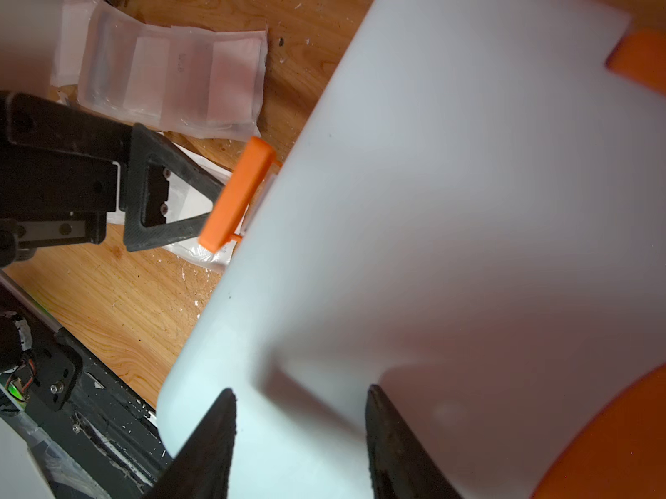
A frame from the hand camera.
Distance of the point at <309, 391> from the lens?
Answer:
The depth at the point at <309, 391> is 4.1 inches.
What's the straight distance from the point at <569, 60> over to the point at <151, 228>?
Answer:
Straight-line distance, the point at <569, 60> to the point at <151, 228>: 7.0 inches.
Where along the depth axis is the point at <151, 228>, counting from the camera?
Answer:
The estimated depth of the point at <151, 228> from the camera is 5.5 inches.
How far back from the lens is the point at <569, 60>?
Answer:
The point at <569, 60> has a depth from the camera of 3.5 inches.
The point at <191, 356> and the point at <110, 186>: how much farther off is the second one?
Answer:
The point at <110, 186> is more remote from the camera than the point at <191, 356> by 1.2 inches.
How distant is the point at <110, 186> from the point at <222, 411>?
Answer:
The segment joining the point at <222, 411> and the point at <110, 186> has a length of 5.2 inches.
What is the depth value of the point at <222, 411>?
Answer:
Seen from the camera, the point at <222, 411> lies at a depth of 3.1 inches.
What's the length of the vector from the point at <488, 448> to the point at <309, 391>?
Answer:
The real-world distance between the point at <488, 448> and the point at <309, 391> is approximately 2.3 inches.
